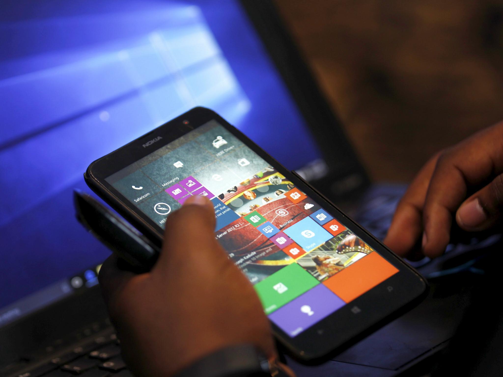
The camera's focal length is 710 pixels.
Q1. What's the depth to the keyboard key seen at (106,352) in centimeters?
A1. Its depth is about 40.2 centimetres.

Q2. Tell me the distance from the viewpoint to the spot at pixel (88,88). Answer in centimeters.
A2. 47.9 centimetres from the camera.

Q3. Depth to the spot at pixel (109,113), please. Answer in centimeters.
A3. About 48.5 centimetres.

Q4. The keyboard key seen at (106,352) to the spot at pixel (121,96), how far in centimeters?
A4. Close to 17.9 centimetres.

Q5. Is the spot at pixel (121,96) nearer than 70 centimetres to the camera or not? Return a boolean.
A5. true

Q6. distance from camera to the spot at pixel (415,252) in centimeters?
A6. 43.9 centimetres from the camera.

